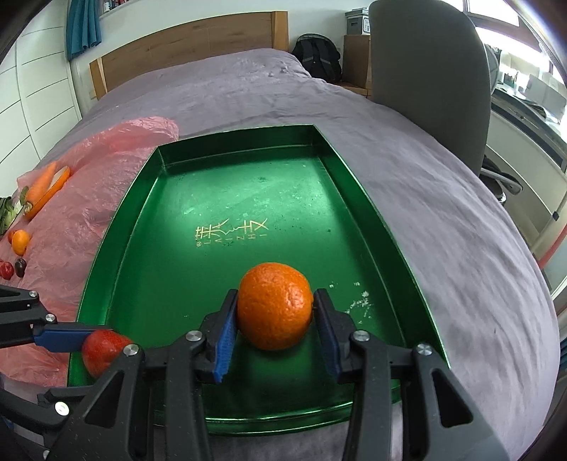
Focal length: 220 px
Operator: Which is the more faraway one, the orange or the pink plastic sheet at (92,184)?
Robot: The pink plastic sheet is the farther one.
Operator: I need the width of the orange. Give it in metres.
Robot: That'd be about 0.036 metres.
